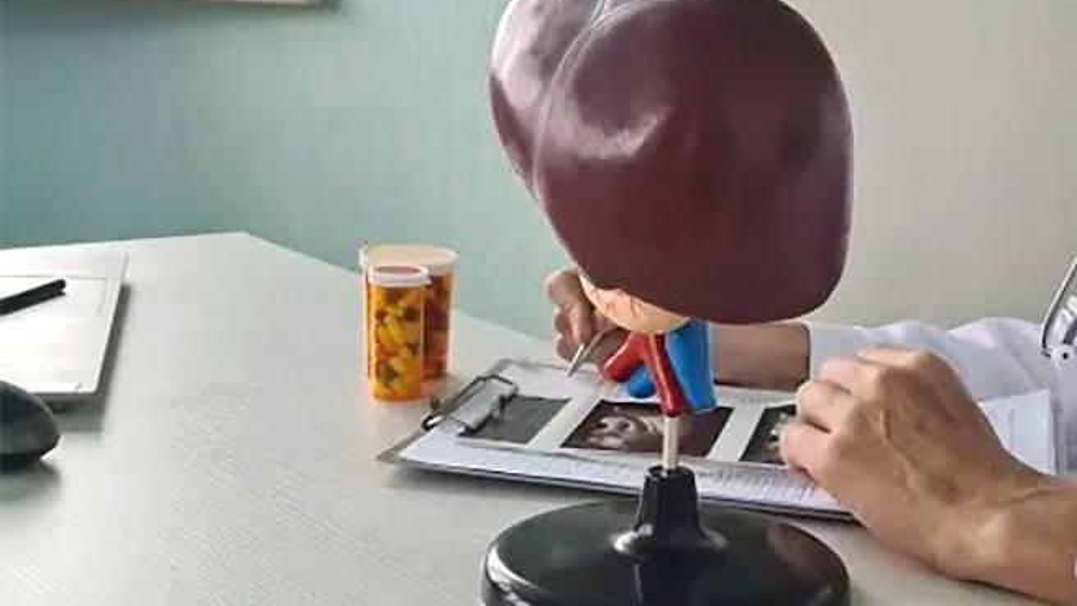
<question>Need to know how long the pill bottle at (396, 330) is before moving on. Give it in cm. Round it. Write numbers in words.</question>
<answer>Seven centimetres</answer>
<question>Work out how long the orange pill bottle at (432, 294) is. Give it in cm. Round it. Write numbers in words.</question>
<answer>Eight centimetres</answer>
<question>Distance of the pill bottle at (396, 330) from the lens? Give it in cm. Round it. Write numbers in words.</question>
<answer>One hundred forty-three centimetres</answer>
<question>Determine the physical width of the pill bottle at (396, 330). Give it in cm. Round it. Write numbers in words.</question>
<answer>Three centimetres</answer>
